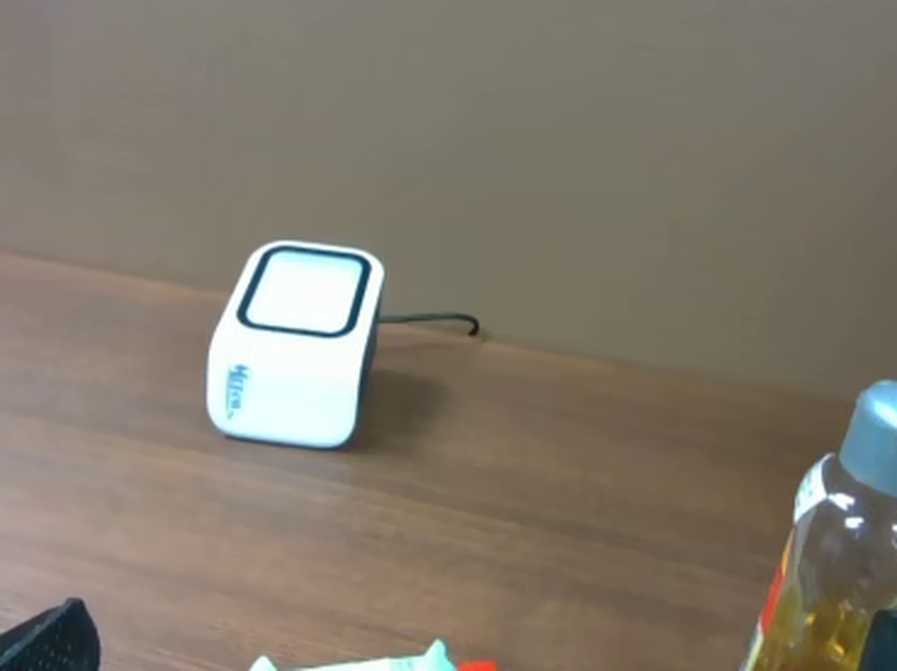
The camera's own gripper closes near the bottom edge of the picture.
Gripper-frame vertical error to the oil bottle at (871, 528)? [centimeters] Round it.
The gripper should go 7 centimeters down.
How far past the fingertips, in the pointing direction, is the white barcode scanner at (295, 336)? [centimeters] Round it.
About 35 centimeters, forward only.
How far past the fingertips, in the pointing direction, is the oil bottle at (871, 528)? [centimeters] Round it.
About 12 centimeters, forward only.
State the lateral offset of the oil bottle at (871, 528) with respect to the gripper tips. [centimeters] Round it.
Probably 12 centimeters to the right.
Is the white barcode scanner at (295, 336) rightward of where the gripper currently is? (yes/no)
no
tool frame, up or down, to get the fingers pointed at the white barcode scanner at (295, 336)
Go down.
